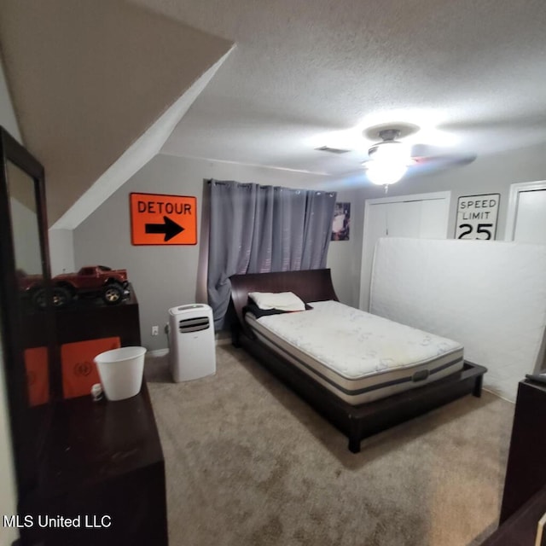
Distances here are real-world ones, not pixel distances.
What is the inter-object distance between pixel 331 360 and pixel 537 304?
6.03 ft

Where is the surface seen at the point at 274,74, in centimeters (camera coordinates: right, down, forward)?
(1, -100, 146)

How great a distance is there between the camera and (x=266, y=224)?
12.4ft

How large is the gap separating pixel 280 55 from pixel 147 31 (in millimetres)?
557

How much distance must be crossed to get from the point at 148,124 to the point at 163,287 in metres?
2.42

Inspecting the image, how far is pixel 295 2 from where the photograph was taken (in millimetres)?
996

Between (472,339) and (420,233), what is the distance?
1.37m

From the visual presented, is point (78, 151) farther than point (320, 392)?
No

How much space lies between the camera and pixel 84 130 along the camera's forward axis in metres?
1.27

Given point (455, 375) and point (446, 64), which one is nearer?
point (446, 64)

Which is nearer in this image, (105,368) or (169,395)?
(105,368)

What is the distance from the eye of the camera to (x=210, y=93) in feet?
5.45

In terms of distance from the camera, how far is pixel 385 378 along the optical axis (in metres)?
2.15

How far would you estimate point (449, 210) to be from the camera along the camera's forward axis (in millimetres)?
3318

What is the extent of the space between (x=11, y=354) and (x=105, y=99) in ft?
3.39

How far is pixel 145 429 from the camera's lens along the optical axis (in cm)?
111

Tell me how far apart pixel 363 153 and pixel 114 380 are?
2875 millimetres

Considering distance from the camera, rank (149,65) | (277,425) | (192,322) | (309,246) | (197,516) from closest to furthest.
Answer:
(149,65) < (197,516) < (277,425) < (192,322) < (309,246)

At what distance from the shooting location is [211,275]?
353cm

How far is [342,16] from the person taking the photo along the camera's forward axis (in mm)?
1060

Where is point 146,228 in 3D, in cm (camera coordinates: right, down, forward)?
(-140, -50, 322)

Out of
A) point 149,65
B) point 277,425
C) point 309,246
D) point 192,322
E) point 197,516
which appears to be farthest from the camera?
point 309,246

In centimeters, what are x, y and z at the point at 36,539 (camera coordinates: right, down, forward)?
(-68, 76, 83)
